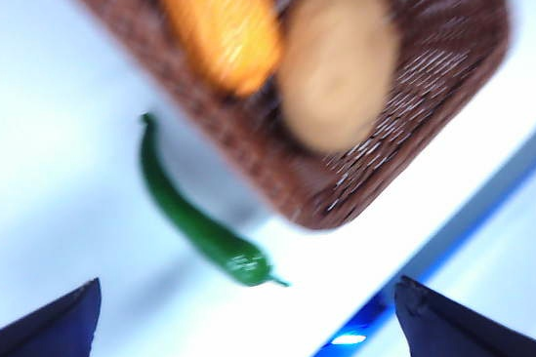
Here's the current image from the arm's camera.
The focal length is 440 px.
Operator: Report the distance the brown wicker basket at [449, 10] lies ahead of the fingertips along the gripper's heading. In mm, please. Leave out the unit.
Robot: 231
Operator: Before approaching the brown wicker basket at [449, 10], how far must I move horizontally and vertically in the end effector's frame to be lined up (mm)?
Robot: right: 138, then up: 89
